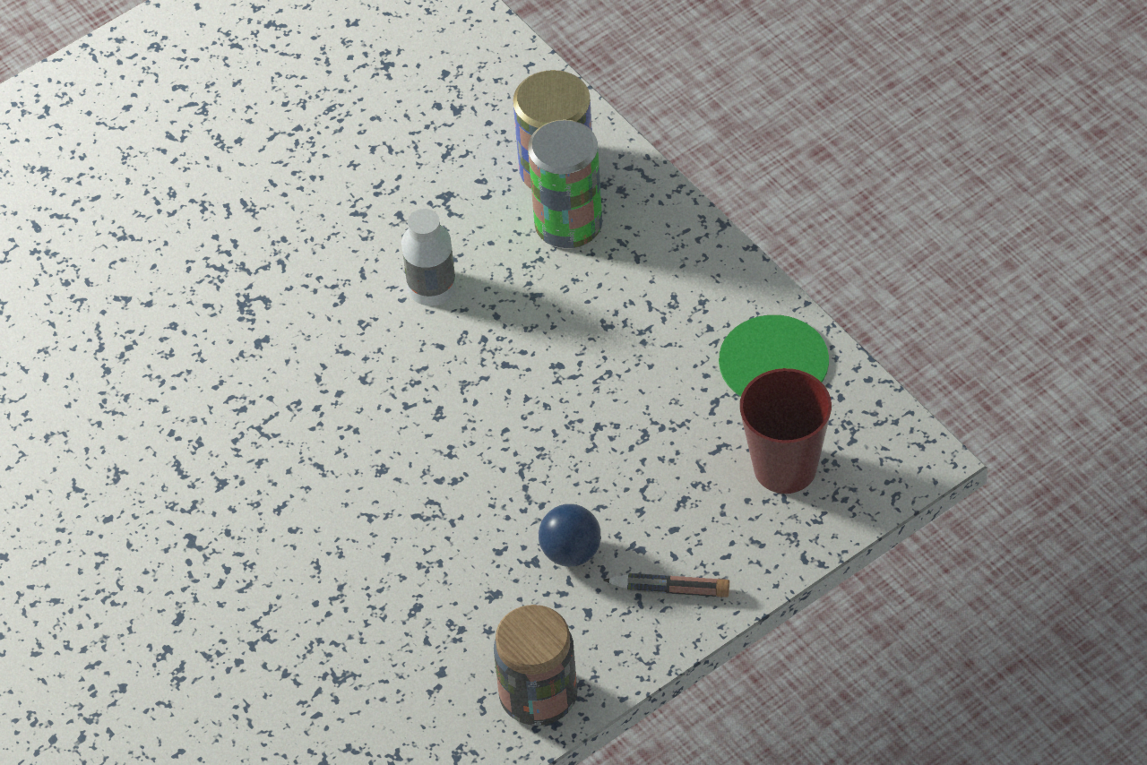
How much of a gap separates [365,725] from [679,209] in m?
0.641

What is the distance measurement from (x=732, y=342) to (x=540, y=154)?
0.253m

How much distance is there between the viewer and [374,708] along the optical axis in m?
3.169

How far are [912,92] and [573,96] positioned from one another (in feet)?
4.321

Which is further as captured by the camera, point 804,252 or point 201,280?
point 804,252

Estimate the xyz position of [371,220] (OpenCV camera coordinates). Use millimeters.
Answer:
(-197, -157, 3495)

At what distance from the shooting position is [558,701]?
3.124 meters

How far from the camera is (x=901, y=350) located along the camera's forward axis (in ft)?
14.518

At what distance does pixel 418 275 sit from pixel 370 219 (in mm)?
127

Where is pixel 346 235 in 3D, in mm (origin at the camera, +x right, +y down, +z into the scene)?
(-221, -143, 3486)

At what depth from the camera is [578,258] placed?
345.6 centimetres

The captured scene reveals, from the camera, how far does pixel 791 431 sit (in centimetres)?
330.1

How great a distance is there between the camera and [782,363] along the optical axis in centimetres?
336.7

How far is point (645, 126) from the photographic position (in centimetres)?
465.6

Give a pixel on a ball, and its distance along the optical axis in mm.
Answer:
[569, 535], 3205 mm

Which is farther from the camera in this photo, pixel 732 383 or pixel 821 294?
pixel 821 294

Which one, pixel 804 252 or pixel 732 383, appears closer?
pixel 732 383

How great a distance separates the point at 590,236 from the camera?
3.458 m

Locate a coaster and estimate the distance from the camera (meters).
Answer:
[771,349], 3.377 meters
